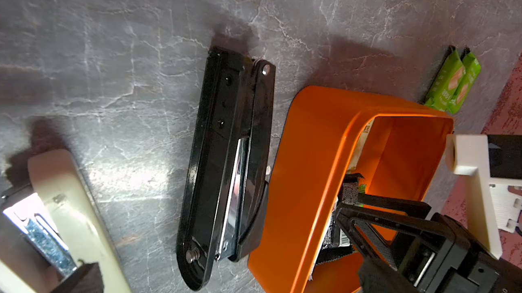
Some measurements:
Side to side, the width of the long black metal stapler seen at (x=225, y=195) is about 5.3 centimeters.
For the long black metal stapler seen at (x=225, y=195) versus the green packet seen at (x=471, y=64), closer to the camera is the long black metal stapler.
